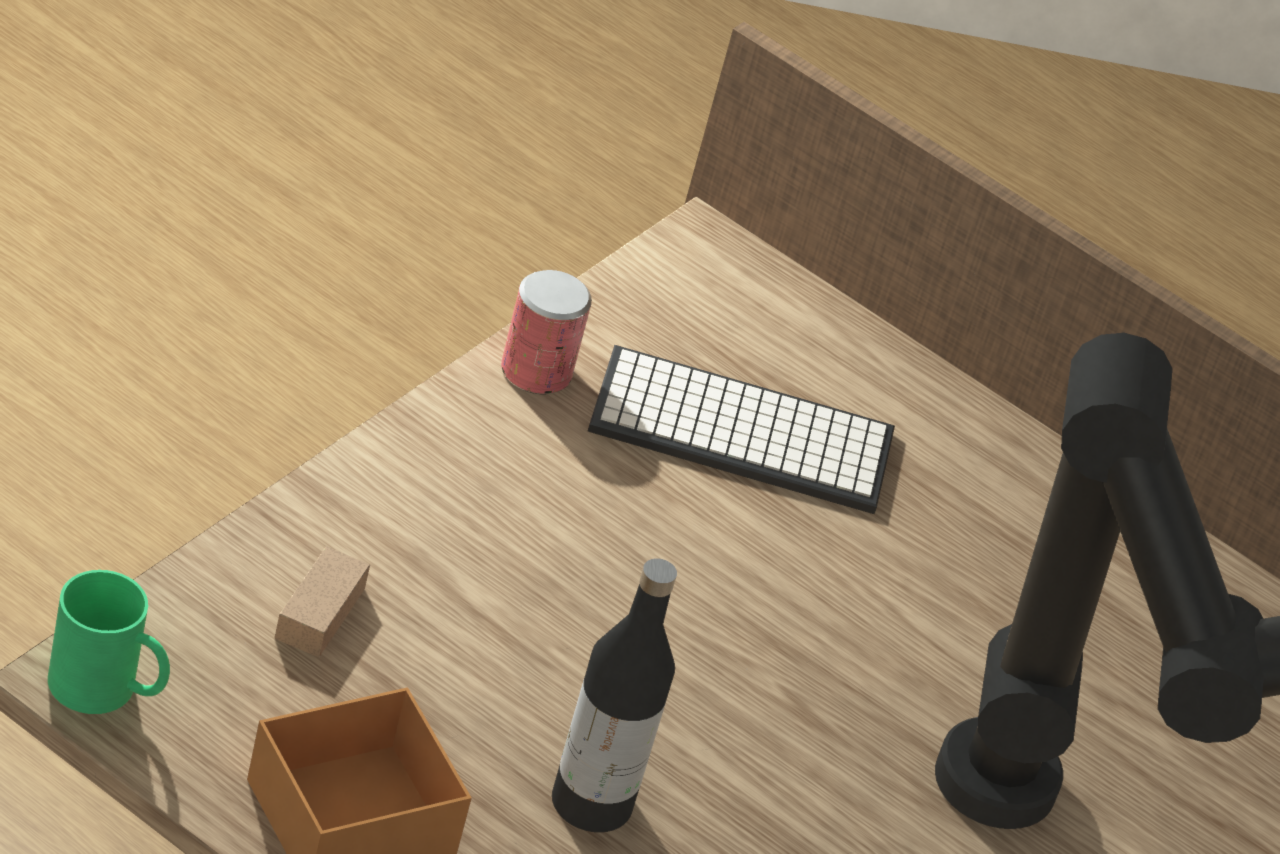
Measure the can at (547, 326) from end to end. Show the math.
True size ≈ 12.7 cm
Opposite edges: (531, 392), (561, 272)
Size in the image = √((561 − 531)² + (392 − 272)²) = 124 px
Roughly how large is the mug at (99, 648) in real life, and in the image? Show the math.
True size ≈ 12.6 cm
Opposite edges: (74, 576), (120, 706)
Size in the image = √((120 − 74)² + (706 − 576)²) = 138 px
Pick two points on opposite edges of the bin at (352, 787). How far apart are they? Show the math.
True size ≈ 17.2 cm
Opposite edges: (262, 808), (452, 765)
Size in the image = √((452 − 262)² + (808 − 765)²) = 195 px
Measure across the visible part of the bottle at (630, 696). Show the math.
True size ≈ 7.4 cm
Opposite edges: (583, 683), (664, 706)
Size in the image = √((664 − 583)² + (706 − 683)²) = 84 px
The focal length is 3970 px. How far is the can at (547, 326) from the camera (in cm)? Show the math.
Distance from the camera = focal length × true size / size in the image = 3970 × 12.7 / 124 = 406.6 cm
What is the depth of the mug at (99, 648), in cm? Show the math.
Distance from the camera = focal length × true size / size in the image = 3970 × 12.6 / 138 = 362.5 cm
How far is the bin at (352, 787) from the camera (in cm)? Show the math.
Distance from the camera = focal length × true size / size in the image = 3970 × 17.2 / 195 = 350.2 cm
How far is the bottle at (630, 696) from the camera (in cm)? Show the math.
Distance from the camera = focal length × true size / size in the image = 3970 × 7.4 / 84 = 349.7 cm
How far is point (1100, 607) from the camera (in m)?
3.970
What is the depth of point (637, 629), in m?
3.467
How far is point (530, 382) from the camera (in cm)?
401.6
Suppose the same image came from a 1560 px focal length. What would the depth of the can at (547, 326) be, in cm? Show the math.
Distance from the camera = focal length × true size / size in the image = 1560 × 12.7 / 124 = 159.8 cm
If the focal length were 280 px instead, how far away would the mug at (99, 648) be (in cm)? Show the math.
Distance from the camera = focal length × true size / size in the image = 280 × 12.6 / 138 = 25.6 cm
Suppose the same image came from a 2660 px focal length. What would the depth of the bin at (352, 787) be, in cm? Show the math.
Distance from the camera = focal length × true size / size in the image = 2660 × 17.2 / 195 = 234.6 cm
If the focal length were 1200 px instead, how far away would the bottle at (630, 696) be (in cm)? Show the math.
Distance from the camera = focal length × true size / size in the image = 1200 × 7.4 / 84 = 105.7 cm
